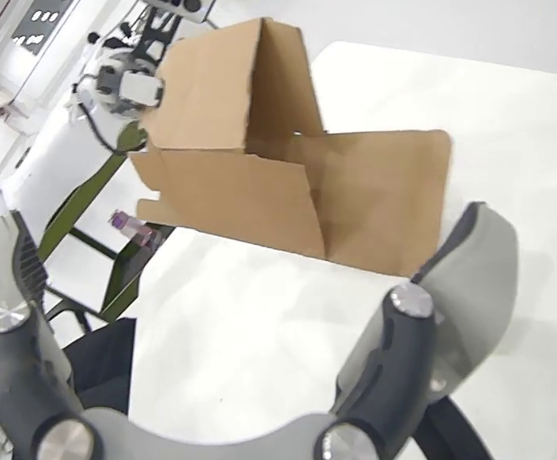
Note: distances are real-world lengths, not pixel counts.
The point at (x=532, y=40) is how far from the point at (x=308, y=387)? 132.0 centimetres
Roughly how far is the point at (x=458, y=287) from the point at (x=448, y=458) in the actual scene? 3.4 centimetres
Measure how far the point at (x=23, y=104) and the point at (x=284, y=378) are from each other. 679.1 centimetres
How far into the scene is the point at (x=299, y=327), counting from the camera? 36.5 centimetres
